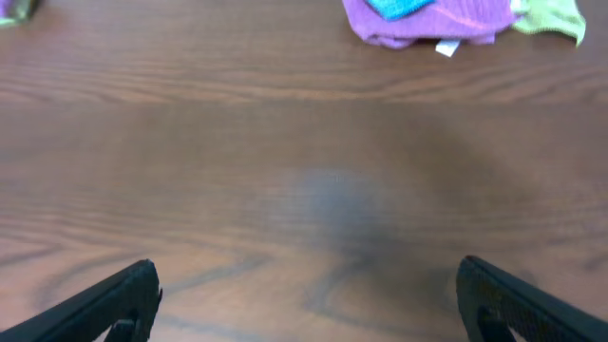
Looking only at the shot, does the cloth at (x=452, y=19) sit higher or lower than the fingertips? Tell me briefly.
The cloth at (x=452, y=19) is higher in the shot.
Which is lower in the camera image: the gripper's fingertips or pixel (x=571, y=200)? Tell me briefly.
The gripper's fingertips are lower in the camera image.
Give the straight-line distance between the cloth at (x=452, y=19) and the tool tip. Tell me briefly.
About 36.3 centimeters straight-line.
